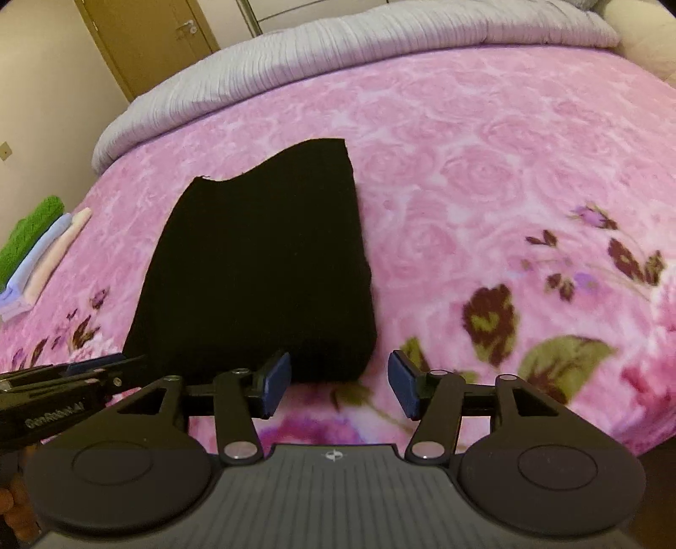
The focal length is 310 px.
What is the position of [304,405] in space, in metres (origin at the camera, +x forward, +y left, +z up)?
(0.203, 0.021, -0.081)

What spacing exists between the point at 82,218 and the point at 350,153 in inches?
28.50

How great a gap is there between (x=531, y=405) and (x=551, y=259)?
7.51 inches

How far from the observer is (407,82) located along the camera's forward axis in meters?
0.556

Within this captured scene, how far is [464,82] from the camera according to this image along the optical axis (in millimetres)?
498

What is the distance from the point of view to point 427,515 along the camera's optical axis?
0.040 metres

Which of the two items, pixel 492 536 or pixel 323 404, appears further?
pixel 323 404

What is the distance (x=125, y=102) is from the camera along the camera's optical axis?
1815 mm

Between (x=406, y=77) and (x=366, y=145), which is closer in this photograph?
(x=366, y=145)

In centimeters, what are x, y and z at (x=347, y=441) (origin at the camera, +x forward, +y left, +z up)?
(18.1, -0.7, -9.8)

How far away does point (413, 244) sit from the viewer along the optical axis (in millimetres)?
264

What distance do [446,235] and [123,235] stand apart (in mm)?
546

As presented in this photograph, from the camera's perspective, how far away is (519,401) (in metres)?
0.077

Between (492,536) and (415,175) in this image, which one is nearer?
(492,536)

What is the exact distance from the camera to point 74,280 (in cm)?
44.8

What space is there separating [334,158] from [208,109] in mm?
791

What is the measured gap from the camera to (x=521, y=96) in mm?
416
